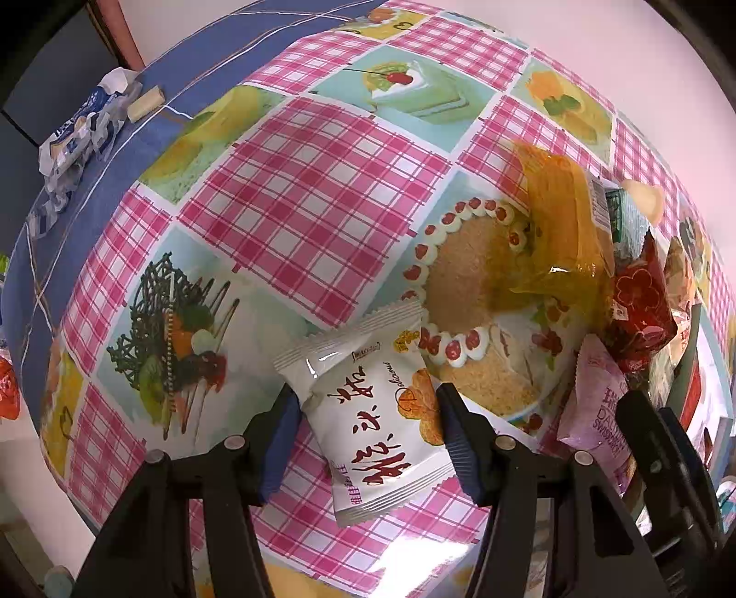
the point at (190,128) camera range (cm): 14.6
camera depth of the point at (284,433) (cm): 8.9
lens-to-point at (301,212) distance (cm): 13.6
